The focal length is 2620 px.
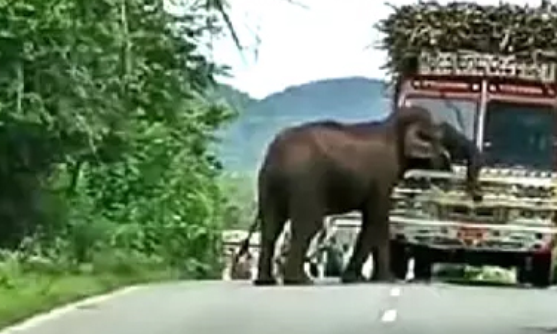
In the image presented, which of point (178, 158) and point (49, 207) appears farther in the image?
point (178, 158)

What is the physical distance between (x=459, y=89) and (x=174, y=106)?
5064mm

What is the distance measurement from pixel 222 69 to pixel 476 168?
5104 mm

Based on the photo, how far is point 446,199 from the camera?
124 ft

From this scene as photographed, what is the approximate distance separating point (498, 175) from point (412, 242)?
176 cm

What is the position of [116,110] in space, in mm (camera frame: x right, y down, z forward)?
(-2236, -780, 36262)

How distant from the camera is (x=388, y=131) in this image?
3738cm

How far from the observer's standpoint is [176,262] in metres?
47.9

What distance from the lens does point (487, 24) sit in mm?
38896

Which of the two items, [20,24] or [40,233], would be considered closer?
[20,24]

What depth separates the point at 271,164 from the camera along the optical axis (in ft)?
123

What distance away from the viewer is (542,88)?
37.9 meters

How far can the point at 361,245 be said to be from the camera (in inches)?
1484

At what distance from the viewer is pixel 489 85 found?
37898mm

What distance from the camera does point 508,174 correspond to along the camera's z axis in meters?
37.6

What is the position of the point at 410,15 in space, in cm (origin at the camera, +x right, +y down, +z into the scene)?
(199, -228, 3930)

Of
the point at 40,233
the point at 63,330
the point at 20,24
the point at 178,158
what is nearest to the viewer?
the point at 63,330

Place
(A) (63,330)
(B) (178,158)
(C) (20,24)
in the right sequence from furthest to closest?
1. (B) (178,158)
2. (C) (20,24)
3. (A) (63,330)

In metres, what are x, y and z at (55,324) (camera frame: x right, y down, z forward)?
(-2.17, 1.53, 25.57)

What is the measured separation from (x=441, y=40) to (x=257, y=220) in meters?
4.07

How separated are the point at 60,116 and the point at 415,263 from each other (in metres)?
8.71

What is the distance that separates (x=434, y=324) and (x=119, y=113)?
11.2m

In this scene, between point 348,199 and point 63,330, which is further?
point 348,199
